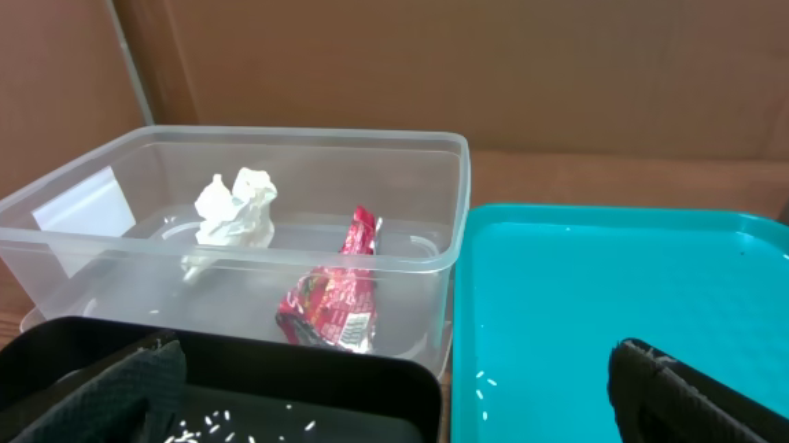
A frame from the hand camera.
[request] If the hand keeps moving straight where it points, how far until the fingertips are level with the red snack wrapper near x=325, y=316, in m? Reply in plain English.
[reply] The forward offset of the red snack wrapper near x=325, y=316 from the gripper's fingertips along the tool axis is 0.147 m.
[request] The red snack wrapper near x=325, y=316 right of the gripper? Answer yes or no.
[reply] No
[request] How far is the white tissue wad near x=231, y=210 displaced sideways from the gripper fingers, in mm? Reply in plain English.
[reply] With respect to the gripper tips, the lateral displacement of the white tissue wad near x=231, y=210 is 132 mm to the left.
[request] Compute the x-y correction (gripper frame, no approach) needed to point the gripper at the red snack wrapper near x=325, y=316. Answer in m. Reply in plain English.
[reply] Aligning the claw with the red snack wrapper near x=325, y=316 in the gripper's own frame takes 0.045 m to the left and 0.116 m down.
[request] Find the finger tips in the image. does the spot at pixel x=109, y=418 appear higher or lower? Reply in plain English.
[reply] In the image, the spot at pixel x=109, y=418 appears lower than the finger tips.
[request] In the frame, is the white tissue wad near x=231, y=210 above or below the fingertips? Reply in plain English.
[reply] In the frame, the white tissue wad near x=231, y=210 is above the fingertips.
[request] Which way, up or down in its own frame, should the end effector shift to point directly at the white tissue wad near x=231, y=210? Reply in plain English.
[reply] In the tool frame, pointing straight at the white tissue wad near x=231, y=210 requires the gripper to move down.
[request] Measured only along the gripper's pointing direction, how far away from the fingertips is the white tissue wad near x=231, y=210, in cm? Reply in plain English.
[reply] Along the tool axis, the white tissue wad near x=231, y=210 sits beyond the tool tip by 24.1 cm.
